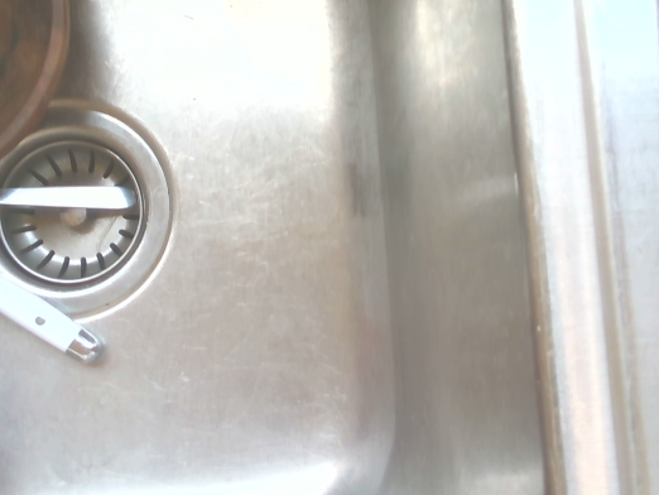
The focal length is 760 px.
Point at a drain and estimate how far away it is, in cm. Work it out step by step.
Pixel: (62, 248)
Edges: (70, 142), (70, 284)
Span in pixels = 284 - 142 = 142 px
Real span ≈ 7.6 cm
Distance = focal length · real span / span in pixels = 760 · 7.6 / 142 = 40.7 cm
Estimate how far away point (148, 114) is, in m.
0.41
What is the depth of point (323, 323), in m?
0.40
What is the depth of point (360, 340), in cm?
39.9
